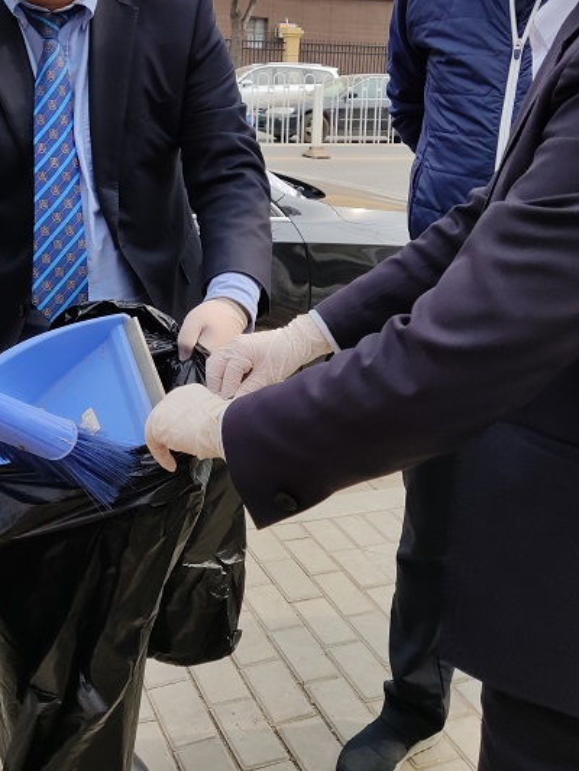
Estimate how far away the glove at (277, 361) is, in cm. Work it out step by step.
Endpoints: (205, 379), (328, 333)
Real size ≈ 16.2 cm
Size in the image = √((328 − 205)² + (379 − 333)²) = 131 px
Focal length ≈ 910 px
Depth = focal length × real size ÷ size in the image = 910 × 16.2 ÷ 131 = 112.5 cm
